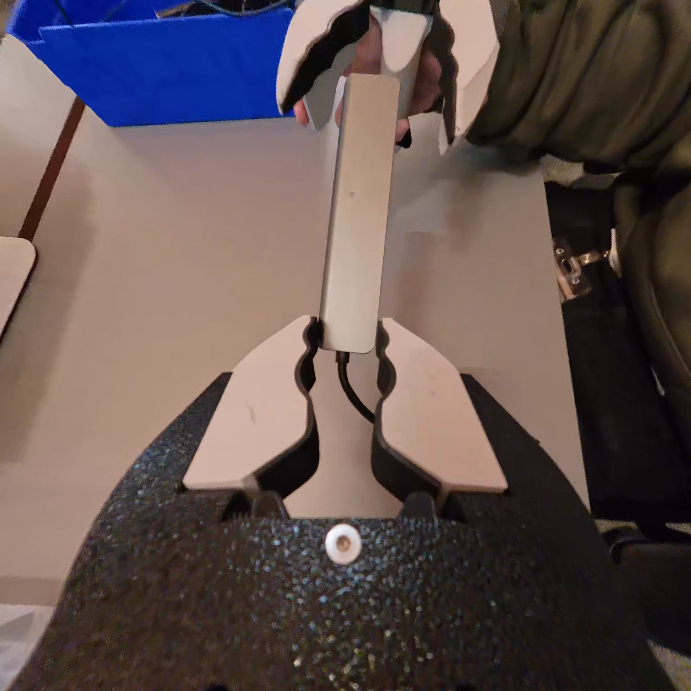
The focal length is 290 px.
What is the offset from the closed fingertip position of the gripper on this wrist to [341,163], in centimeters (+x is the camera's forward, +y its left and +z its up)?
(0.1, 0.2, 8.0)

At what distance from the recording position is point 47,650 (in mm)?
41

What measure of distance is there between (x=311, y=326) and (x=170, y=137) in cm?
41.6

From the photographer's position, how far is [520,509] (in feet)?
0.19

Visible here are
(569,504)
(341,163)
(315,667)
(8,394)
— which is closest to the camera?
(315,667)

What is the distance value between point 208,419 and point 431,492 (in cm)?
5.8

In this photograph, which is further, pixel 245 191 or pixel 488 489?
pixel 245 191

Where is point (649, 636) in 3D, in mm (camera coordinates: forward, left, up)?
(227, -237, -227)

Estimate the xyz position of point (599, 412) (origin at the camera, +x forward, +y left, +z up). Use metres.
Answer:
(0.292, -0.256, -0.068)

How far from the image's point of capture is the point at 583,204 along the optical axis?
0.34m

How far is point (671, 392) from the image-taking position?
0.27 metres

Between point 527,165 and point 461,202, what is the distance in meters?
0.09

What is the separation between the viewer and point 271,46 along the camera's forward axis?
0.29 metres

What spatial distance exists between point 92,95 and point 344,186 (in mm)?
409

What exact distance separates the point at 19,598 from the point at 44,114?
22.10 inches

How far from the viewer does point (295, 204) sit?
331 millimetres

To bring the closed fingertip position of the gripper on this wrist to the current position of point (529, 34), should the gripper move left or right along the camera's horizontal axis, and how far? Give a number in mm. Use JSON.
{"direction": "right", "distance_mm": 139}

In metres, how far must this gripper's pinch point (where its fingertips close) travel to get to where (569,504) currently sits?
0.10

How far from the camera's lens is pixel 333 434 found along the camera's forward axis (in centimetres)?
26.2

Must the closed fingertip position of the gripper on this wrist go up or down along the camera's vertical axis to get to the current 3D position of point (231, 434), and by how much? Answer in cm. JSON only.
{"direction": "down", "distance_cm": 3.3}

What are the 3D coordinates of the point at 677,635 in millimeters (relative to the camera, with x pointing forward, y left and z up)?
(223, -256, -223)

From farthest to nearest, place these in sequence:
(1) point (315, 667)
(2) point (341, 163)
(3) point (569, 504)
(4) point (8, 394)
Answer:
(4) point (8, 394)
(2) point (341, 163)
(3) point (569, 504)
(1) point (315, 667)

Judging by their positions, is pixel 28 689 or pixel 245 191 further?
pixel 245 191

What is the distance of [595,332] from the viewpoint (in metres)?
0.30

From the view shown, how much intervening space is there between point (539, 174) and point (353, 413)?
12.98 inches

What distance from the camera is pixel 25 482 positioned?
0.872 feet
